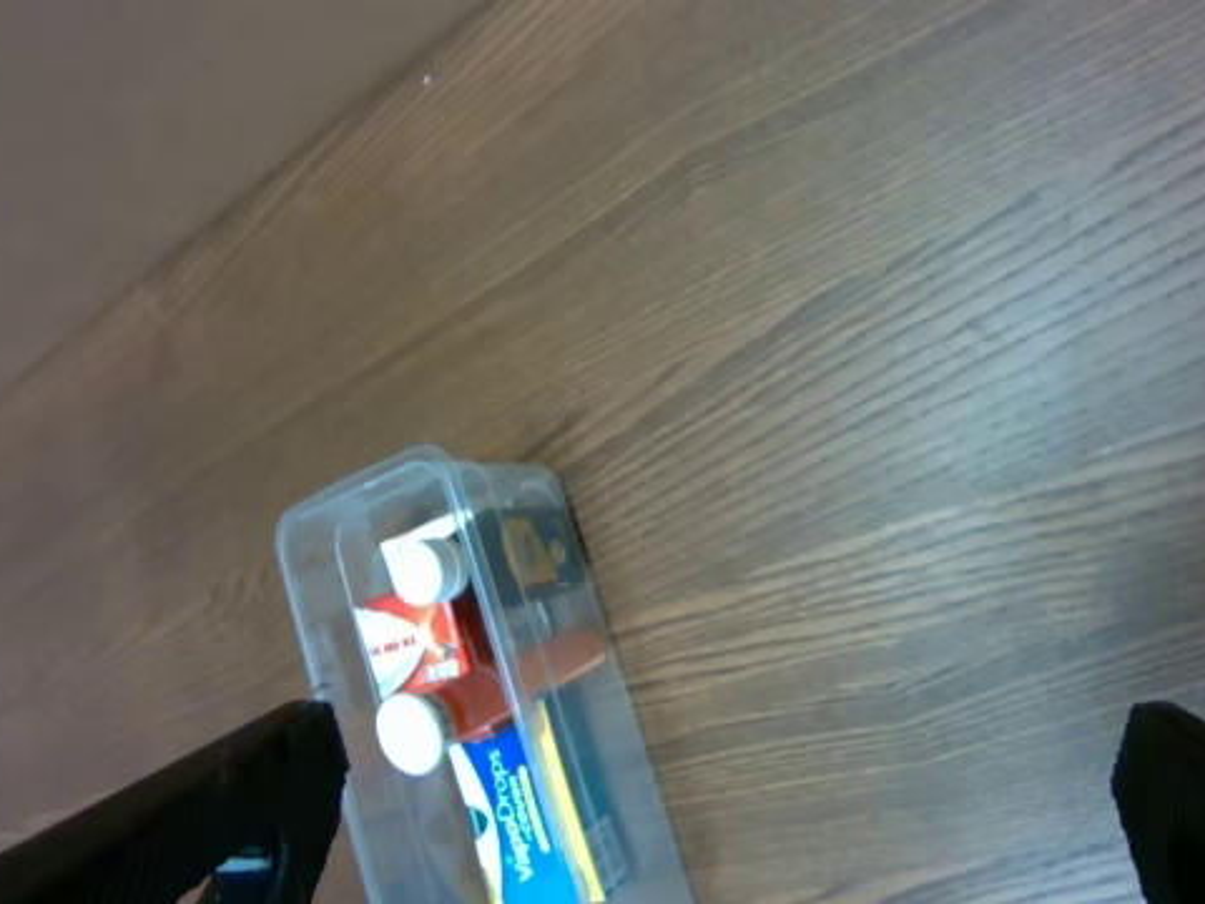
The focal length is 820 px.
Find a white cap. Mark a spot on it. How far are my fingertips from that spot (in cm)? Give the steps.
Where the fingertips would meet: pixel (716, 748), depth ~ 9.5 cm
White cap: pixel (410, 726), depth ~ 42.7 cm
Ahead = object depth - fingertip depth = 42.7 - 9.5 = 33.2 cm
Right of the fingertips ~ -16.2 cm
Down from the fingertips ~ 11.1 cm
Distance = sqrt(ahead**2 + right**2 + down**2) = sqrt(33.2**2 + (-16.2)**2 + 11.1**2) = 38.6 cm
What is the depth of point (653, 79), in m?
0.447
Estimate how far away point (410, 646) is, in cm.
43.6
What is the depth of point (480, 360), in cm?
50.4
